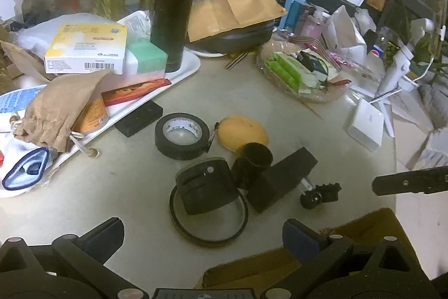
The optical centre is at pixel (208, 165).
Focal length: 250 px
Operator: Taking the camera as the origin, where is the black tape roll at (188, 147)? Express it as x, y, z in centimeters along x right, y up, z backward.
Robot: (-1.9, 2.0, -31.6)
